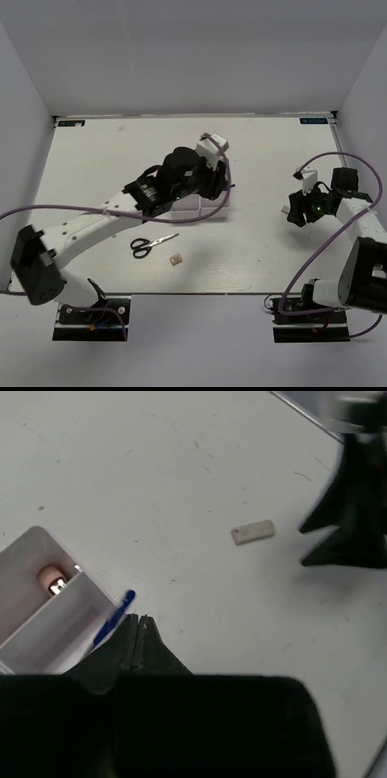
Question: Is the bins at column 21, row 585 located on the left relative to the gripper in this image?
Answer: Yes

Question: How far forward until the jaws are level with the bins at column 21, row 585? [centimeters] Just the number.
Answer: 10.4

